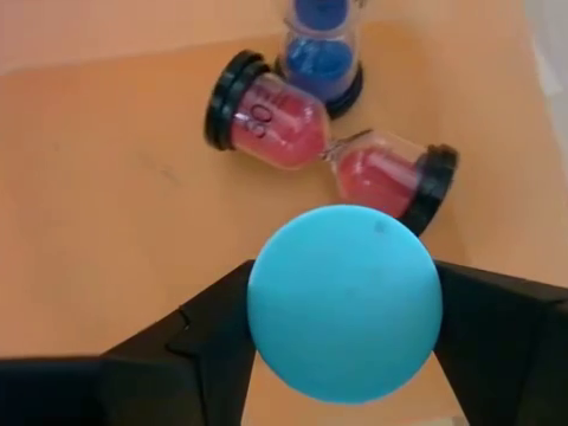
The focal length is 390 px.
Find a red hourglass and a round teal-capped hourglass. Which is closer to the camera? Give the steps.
Red hourglass: pixel (326, 141), depth ≈ 16.7 cm
Round teal-capped hourglass: pixel (343, 301), depth ≈ 8.4 cm
Compare the depths: 8.4 < 16.7
Closer to the camera: round teal-capped hourglass
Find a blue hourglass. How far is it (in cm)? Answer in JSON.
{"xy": [320, 53], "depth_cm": 16.5}
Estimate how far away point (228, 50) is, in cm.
20.3
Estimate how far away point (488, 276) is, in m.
0.08
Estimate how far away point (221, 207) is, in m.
0.19
